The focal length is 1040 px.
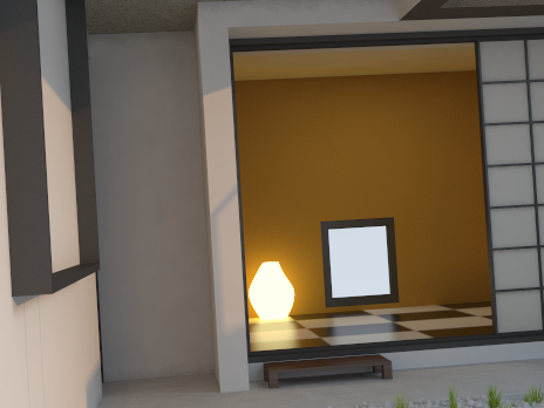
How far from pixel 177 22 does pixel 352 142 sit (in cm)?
308

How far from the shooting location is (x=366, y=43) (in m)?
6.36

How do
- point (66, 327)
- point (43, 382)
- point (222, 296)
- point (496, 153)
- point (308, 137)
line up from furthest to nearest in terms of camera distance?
point (308, 137)
point (496, 153)
point (222, 296)
point (66, 327)
point (43, 382)

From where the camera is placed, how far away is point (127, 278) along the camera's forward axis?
6541mm

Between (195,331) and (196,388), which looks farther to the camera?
(195,331)

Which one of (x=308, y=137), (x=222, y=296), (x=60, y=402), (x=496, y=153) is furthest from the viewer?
(x=308, y=137)

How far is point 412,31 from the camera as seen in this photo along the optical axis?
6.27 m

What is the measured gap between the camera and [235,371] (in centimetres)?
578

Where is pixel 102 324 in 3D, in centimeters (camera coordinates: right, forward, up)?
(-106, 652, -75)

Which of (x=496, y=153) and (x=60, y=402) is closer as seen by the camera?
(x=60, y=402)

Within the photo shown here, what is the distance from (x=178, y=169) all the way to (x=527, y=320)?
239cm

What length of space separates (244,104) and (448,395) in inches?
187

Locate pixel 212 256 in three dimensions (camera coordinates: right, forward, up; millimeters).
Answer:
(-330, 5784, -292)

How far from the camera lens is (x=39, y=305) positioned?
333cm

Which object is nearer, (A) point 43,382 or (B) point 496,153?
(A) point 43,382

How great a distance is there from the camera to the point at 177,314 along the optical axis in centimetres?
656

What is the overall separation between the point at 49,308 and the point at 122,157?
119 inches

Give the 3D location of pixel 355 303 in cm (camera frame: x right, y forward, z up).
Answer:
(74, 906, -87)

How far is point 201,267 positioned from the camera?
659 centimetres

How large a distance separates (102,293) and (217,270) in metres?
1.08

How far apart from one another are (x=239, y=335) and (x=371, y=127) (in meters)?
3.77

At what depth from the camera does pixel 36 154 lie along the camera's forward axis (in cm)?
279

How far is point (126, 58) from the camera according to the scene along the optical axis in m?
6.58
